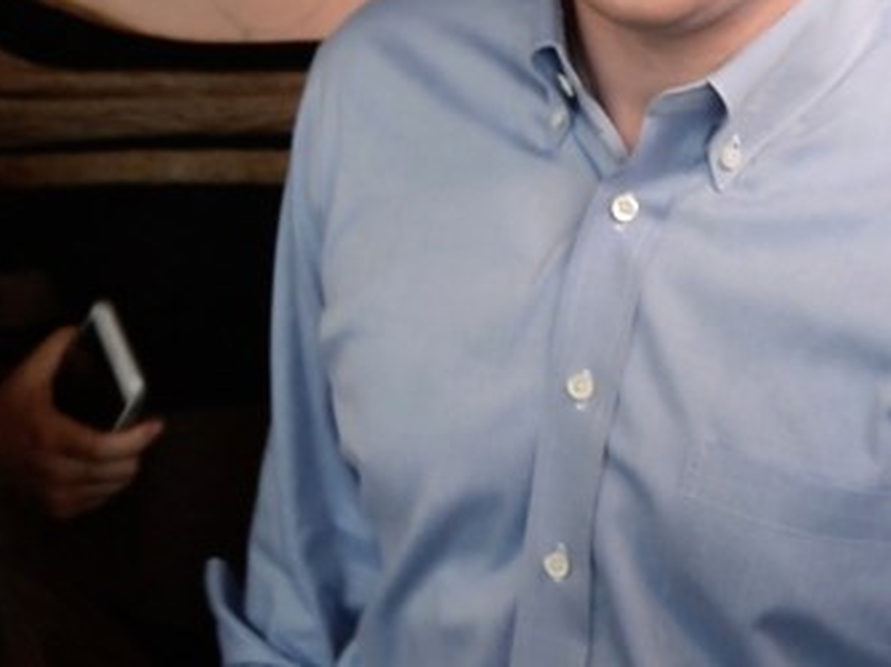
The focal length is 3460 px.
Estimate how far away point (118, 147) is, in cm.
193.0
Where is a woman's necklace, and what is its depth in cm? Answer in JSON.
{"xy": [304, 11], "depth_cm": 200.1}
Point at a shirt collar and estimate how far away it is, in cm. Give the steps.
Location: (762, 62)
Edge pixels: (546, 86), (876, 27)
Apparent size = √((876 - 546)² + (86 - 27)²) = 335 px
Real size ≈ 15.1 cm
Depth = focal length · real size / apparent size = 3460 · 15.1 / 335 = 156.0 cm
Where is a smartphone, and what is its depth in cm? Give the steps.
Location: (99, 373)
Edge pixels: (99, 301), (102, 429)
Apparent size = √((102 - 99)² + (429 - 301)²) = 128 px
Real size ≈ 6.6 cm
Depth = focal length · real size / apparent size = 3460 · 6.6 / 128 = 178.4 cm
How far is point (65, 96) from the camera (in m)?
1.947
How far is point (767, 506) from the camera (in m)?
1.524
